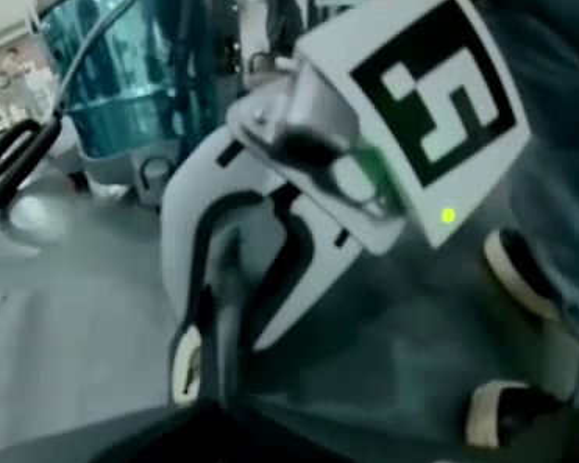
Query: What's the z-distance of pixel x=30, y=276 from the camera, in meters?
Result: 0.20 meters.
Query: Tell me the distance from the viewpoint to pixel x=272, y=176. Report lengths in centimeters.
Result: 13 centimeters.
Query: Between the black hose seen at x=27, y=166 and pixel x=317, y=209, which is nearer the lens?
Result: Pixel x=317, y=209.
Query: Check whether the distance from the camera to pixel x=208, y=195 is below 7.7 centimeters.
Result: No.
